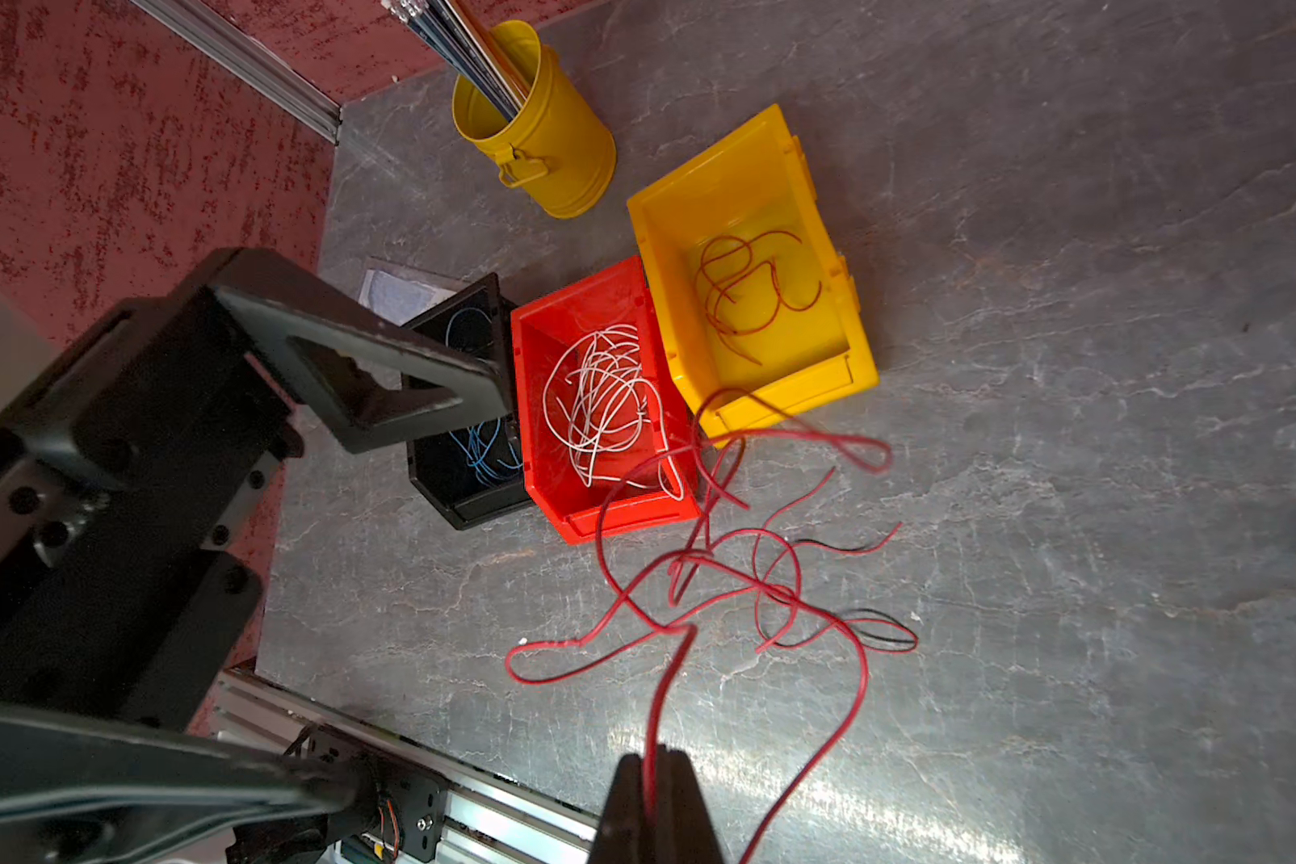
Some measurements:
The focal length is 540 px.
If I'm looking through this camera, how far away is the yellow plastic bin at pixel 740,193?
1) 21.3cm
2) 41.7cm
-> 2)
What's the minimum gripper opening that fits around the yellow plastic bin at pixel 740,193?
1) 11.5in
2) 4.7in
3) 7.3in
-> 2)
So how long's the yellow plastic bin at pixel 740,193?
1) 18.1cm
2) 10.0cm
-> 1)
